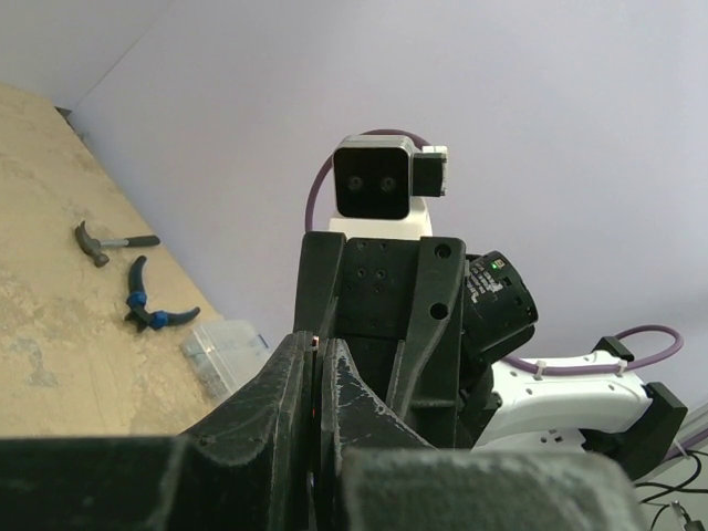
### Is pixel column 364, row 447 nearer to the camera than pixel column 431, row 139, or the other way round?
pixel column 364, row 447

### closest to cam between pixel column 247, row 364 and pixel column 128, row 395?
pixel column 128, row 395

### Identify whichever of pixel column 572, row 34 and pixel column 675, row 398 lies farther from the camera.
pixel column 572, row 34

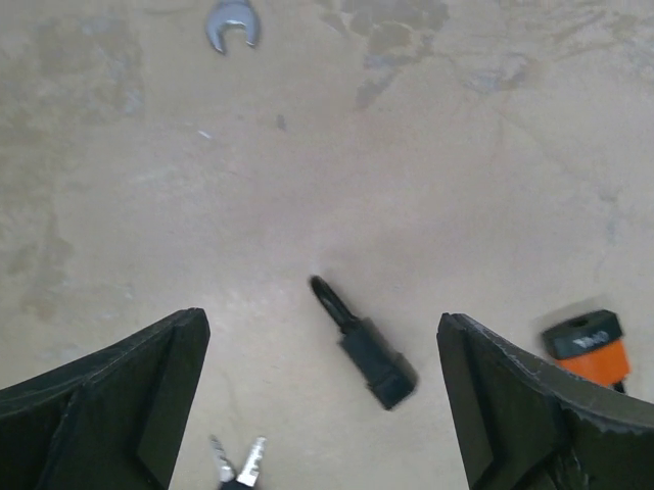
### closest to cam between pixel column 178, row 437 and pixel column 451, row 300?
pixel column 178, row 437

